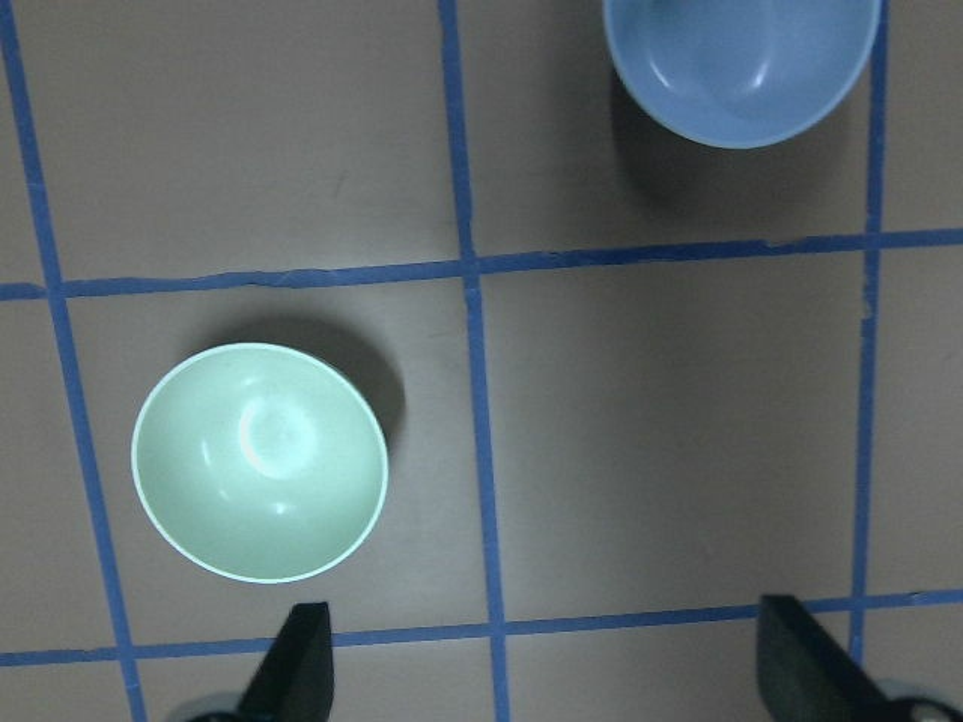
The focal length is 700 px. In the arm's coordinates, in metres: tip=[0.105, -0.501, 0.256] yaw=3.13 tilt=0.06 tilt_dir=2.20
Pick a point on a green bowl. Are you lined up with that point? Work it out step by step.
Green bowl: at (259, 455)
Spot straight below the gripper: (492, 386)
Offset right in the picture ≈ -0.144 m
Offset up in the picture ≈ -0.039 m
Picture right, in the arm's axes = (cos(yaw), sin(yaw)) = (cos(3.13), sin(3.13)) = (-1.000, 0.012)
Picture up, in the arm's axes = (-sin(yaw), cos(yaw)) = (-0.012, -1.000)
Move = offset right · picture right + offset up · picture up = -0.144 · (-1.000, 0.012) + (-0.039) · (-0.012, -1.000) = (0.144, 0.037) m
New position = tip + move = (0.105, -0.501) + (0.144, 0.037) = (0.249, -0.464) m
Distance to move = √(0.144² + 0.037²) = 0.149 m
Lined up (within 0.02 m)? 0.149 ≥ 0.02, so no
